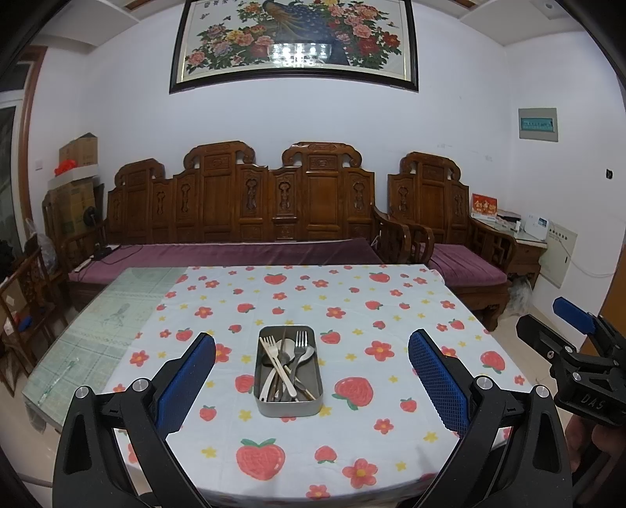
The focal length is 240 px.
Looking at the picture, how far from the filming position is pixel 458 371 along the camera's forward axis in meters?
0.07

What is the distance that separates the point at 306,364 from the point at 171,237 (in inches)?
58.35

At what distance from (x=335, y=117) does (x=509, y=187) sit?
164.9 centimetres

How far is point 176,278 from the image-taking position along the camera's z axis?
831 millimetres

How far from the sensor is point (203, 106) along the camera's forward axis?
4.202ft

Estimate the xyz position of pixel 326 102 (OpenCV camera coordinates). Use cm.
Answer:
(9.5, -109.1, 133.7)

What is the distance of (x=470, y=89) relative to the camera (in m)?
1.24

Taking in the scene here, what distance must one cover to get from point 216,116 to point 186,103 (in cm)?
29.1

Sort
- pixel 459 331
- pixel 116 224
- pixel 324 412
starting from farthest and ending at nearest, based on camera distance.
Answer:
pixel 116 224, pixel 459 331, pixel 324 412

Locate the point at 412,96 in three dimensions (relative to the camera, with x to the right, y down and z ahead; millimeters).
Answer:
(724, -1224, 1309)

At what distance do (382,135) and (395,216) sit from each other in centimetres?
57.9

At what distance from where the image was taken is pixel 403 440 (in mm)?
320

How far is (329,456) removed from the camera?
30.2 centimetres

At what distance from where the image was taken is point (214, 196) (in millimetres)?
1483

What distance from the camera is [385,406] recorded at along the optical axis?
391mm

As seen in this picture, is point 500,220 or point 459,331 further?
point 500,220

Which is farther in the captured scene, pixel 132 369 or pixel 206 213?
pixel 206 213
